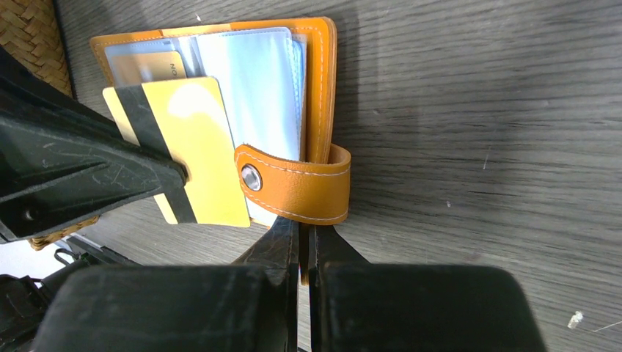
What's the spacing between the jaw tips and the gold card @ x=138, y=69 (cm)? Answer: 11.0
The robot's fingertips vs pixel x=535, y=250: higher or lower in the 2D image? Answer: higher
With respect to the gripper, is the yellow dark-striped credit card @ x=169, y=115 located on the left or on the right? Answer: left
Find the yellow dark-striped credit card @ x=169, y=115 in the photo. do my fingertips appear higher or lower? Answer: lower
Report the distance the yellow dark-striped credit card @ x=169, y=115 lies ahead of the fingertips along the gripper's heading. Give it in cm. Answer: 3.3
